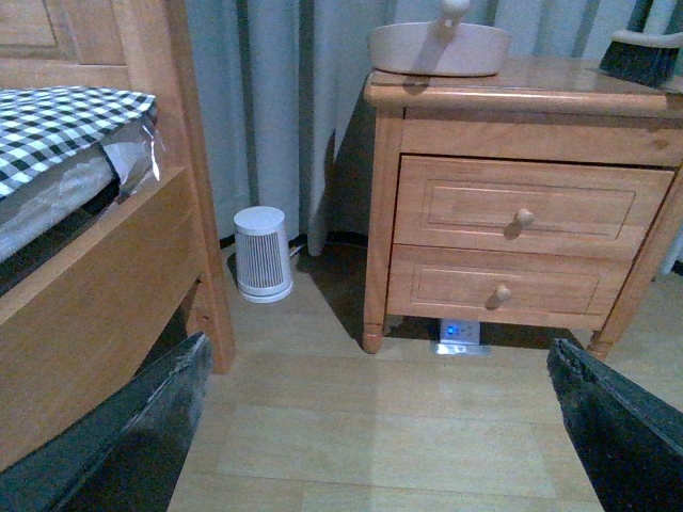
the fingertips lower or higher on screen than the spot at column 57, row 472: higher
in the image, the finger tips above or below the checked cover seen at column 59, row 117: below
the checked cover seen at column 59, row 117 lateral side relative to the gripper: left
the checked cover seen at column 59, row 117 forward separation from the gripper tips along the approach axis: 35 centimeters
